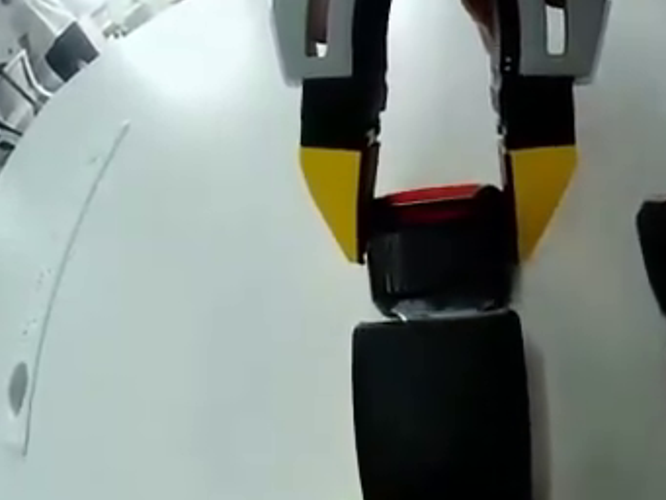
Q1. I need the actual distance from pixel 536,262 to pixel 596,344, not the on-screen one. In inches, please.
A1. 1.5 inches

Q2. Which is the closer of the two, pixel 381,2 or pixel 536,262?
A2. pixel 381,2

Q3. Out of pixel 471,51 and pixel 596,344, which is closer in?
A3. pixel 596,344

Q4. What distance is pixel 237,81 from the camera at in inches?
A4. 11.4 inches

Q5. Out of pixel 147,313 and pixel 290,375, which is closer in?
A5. pixel 290,375

